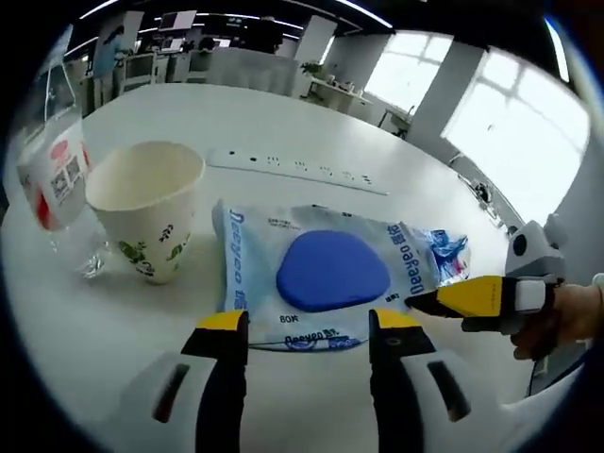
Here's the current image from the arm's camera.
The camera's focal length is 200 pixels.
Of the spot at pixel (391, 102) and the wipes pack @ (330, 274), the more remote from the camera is the spot at pixel (391, 102).
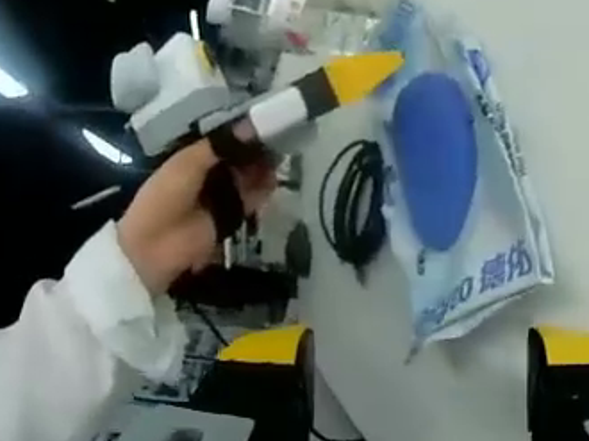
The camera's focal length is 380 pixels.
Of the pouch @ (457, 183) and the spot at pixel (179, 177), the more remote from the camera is the spot at pixel (179, 177).
